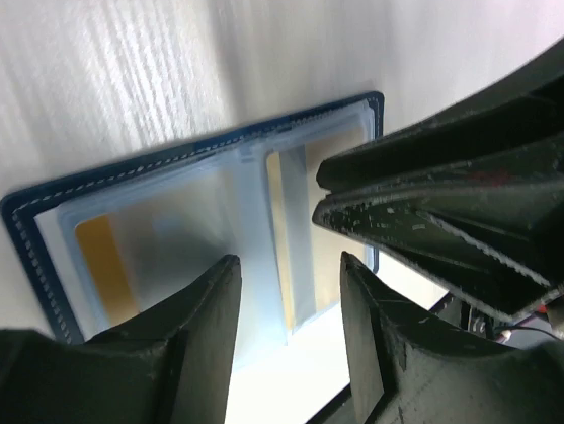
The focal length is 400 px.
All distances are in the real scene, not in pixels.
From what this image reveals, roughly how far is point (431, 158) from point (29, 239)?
13.4cm

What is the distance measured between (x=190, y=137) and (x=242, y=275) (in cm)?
6.3

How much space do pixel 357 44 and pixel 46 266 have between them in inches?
5.71

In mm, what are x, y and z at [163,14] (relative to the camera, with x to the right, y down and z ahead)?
(-35, -58, 116)

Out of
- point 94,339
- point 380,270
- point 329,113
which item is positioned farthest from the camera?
point 380,270

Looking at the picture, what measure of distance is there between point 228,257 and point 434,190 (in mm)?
72

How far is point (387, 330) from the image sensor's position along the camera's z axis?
8.0cm

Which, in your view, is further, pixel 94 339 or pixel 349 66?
pixel 349 66

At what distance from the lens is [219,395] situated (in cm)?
10.8

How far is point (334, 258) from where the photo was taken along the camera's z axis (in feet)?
0.673

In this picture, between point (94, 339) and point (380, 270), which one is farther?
point (380, 270)

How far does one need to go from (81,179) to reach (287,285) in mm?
105

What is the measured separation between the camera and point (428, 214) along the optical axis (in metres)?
0.128

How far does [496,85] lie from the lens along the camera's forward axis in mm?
132

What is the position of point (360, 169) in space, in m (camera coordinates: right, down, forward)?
(0.031, -0.017, 0.155)

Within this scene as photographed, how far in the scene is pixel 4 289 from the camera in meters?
0.112

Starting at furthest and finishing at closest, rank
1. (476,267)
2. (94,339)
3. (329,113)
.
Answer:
1. (329,113)
2. (476,267)
3. (94,339)

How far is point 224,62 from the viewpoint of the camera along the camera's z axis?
133 mm

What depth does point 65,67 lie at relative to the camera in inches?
4.10

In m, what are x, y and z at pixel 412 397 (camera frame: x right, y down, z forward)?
(0.020, 0.029, 0.061)

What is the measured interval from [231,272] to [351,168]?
6.3cm

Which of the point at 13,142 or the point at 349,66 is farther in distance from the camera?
the point at 349,66

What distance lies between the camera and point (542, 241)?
128 millimetres
